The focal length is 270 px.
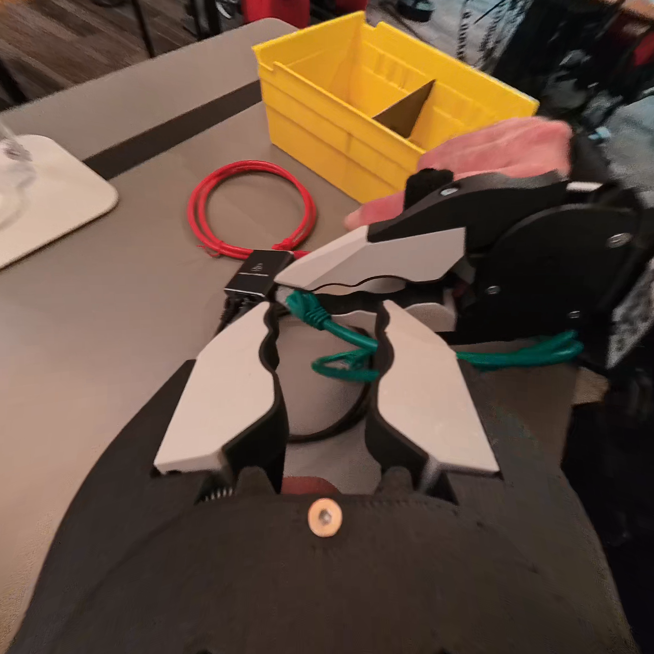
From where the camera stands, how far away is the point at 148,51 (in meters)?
1.224

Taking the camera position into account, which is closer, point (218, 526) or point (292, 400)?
point (218, 526)

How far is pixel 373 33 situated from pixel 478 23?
3760mm

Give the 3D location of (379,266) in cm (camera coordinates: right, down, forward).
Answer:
(2.5, -2.9, 13.2)

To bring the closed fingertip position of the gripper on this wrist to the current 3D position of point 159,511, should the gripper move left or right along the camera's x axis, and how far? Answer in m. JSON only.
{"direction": "left", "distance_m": 0.033}

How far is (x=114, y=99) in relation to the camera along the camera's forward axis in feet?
1.288

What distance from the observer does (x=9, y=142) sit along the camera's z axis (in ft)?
0.917

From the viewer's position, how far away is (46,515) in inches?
7.52

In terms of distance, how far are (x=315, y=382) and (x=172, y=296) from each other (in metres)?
0.167

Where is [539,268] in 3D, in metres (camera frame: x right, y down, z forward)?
(0.089, -0.025, 0.115)

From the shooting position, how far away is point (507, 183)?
10.0cm

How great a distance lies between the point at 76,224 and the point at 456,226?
1.214ft

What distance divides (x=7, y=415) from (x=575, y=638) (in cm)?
33.3

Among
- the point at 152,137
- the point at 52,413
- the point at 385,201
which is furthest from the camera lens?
the point at 152,137

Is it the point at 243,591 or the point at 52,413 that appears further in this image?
the point at 52,413

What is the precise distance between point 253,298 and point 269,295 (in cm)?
2.1

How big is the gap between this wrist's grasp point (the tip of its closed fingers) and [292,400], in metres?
0.135

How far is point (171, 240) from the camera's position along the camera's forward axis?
0.995ft

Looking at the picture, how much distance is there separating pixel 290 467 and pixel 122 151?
431 millimetres

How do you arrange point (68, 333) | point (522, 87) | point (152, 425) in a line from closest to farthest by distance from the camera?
1. point (152, 425)
2. point (68, 333)
3. point (522, 87)

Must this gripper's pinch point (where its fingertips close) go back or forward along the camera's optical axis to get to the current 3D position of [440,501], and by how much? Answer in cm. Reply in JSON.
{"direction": "back", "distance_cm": 9.2}

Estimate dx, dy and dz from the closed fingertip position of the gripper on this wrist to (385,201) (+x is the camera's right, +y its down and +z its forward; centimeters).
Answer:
(3.0, -5.4, 0.0)

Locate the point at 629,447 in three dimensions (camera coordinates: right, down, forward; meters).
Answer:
(0.251, 0.100, 0.227)

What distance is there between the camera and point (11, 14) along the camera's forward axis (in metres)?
1.716

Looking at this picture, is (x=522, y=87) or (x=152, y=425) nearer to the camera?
(x=152, y=425)

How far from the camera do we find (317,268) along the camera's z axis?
0.142 m

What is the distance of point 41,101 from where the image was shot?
36.9 cm
